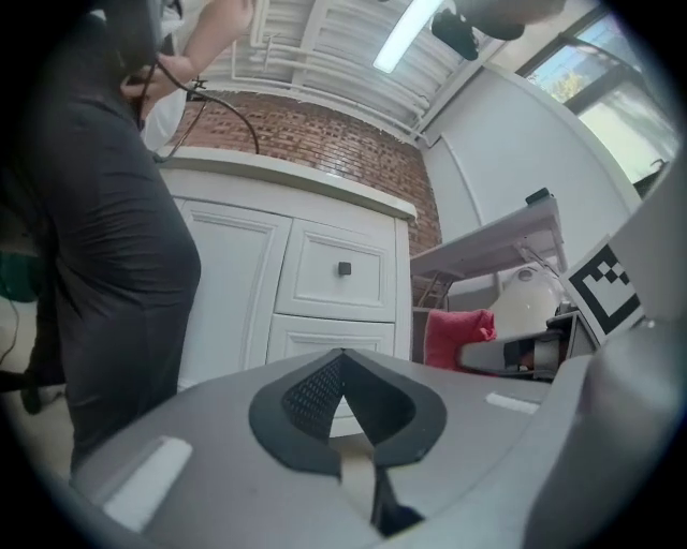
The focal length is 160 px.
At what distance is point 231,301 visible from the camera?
284 mm

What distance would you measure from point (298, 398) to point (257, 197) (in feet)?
1.393

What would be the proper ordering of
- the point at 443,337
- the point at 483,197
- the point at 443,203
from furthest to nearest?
the point at 443,203 > the point at 483,197 > the point at 443,337

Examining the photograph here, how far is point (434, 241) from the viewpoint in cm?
134.4

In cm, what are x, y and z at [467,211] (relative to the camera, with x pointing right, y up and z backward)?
(108.8, 54.0, -117.9)

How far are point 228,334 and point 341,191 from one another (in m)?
0.426

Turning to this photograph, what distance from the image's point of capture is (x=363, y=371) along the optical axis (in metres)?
0.082

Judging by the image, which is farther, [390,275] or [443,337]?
[390,275]

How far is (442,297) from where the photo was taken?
1.013 metres

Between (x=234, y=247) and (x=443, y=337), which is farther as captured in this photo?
(x=234, y=247)

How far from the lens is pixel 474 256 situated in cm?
61.6

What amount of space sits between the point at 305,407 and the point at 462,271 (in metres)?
1.051

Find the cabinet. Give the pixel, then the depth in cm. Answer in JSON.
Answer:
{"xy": [334, 280], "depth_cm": 37.0}

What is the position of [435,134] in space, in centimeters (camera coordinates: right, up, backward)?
(115.9, 176.5, -152.4)

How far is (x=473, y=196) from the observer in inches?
43.40

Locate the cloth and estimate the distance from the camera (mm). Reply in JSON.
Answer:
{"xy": [456, 336], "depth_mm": 146}

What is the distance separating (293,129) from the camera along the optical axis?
42.12 inches

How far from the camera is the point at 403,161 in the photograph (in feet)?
4.963

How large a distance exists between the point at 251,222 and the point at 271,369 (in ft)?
1.160
